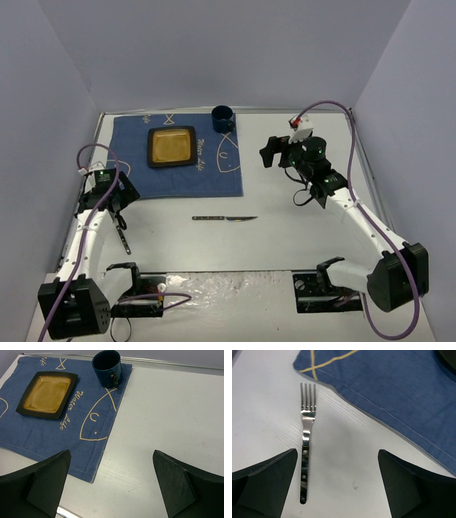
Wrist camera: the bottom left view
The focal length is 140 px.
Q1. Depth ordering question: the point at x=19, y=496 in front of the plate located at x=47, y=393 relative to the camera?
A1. Yes

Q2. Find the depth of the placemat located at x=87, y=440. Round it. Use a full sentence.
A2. The estimated depth of the placemat located at x=87, y=440 from the camera is 41 cm.

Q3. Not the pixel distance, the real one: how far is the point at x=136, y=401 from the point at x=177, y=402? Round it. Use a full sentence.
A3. Between the point at x=136, y=401 and the point at x=177, y=402, the distance is 12 cm.

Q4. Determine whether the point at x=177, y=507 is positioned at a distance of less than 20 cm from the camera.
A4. Yes

